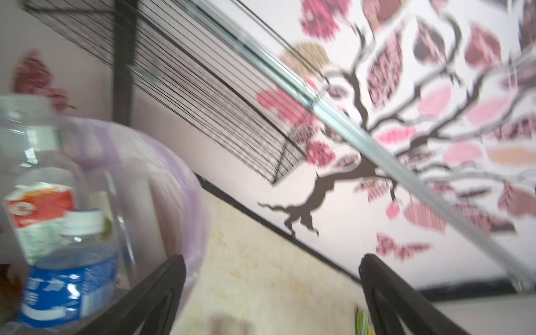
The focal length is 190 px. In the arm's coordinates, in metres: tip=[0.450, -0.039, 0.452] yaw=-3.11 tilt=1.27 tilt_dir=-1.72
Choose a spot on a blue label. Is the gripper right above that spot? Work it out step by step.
Blue label: at (66, 294)
Spot straight below the gripper: (155, 328)
Offset right in the image ~ -0.105 m
Offset up in the image ~ 0.004 m
Image right, in the arm's axes = (cos(yaw), sin(yaw)) = (cos(-3.11), sin(-3.11)) = (-1.000, -0.032)
Image up, in the arm's axes = (-sin(yaw), cos(yaw)) = (0.032, -1.000)
Move = offset right * image right + offset up * image up = -0.105 * (-1.000, -0.032) + 0.004 * (0.032, -1.000) = (0.105, -0.001) m
New position = tip + move = (0.450, -0.039) + (0.105, -0.001) = (0.555, -0.040) m
Distance to move = sqrt(0.105**2 + (-0.001)**2) = 0.105 m
Lined up (within 0.02 m)? 0.105 >= 0.02, so no
